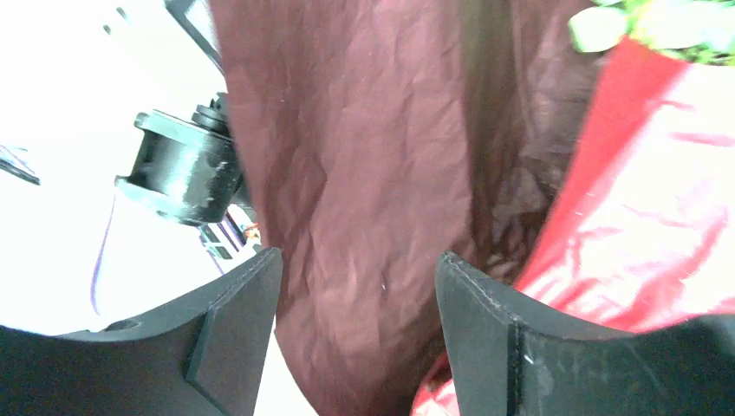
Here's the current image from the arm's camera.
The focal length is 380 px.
the paper near (x=364, y=173) depth: 293 millimeters
Euclidean distance the spot at pixel (x=224, y=160) to the paper near (x=364, y=173): 104 millimeters
the spot at pixel (x=455, y=113) depth estimate: 277 millimeters
